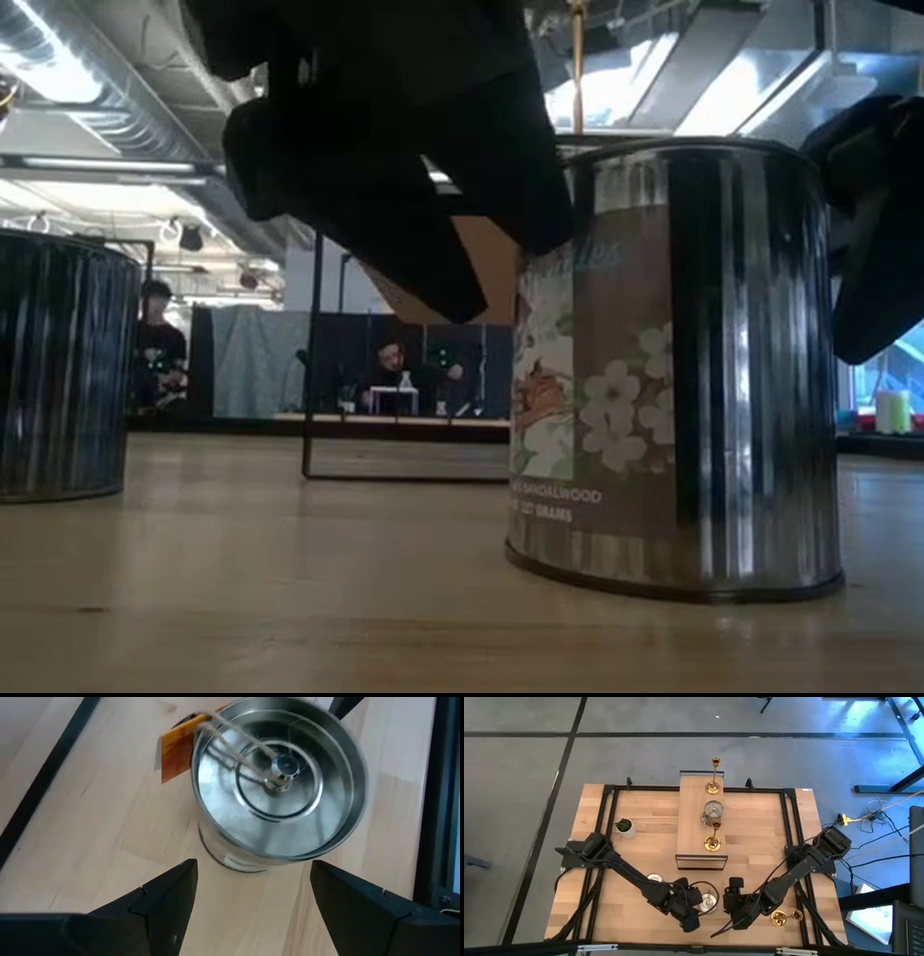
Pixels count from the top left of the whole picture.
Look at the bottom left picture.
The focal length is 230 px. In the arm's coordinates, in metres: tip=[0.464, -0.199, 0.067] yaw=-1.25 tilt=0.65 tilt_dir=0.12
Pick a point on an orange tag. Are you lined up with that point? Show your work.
Orange tag: pixel (176, 746)
Spot straight below the gripper: (253, 869)
Error right in the image ≈ -0.040 m
Error up in the image ≈ 0.058 m
Image right, in the arm's axes = (cos(yaw), sin(yaw)) = (cos(-1.25), sin(-1.25)) = (0.315, -0.949)
Image up, in the arm's axes = (-sin(yaw), cos(yaw)) = (0.949, 0.315)
Move = error right * image right + error up * image up = -0.040 * (0.315, -0.949) + 0.058 * (0.949, 0.315) = (0.042, 0.056) m
Goal = tip + move = (0.464, -0.199) + (0.042, 0.056) = (0.506, -0.143) m
Length of the move = sqrt(0.042^2 + 0.056^2) = 0.070 m
Lined up (within 0.02 m)? 0.070 >= 0.02, so no
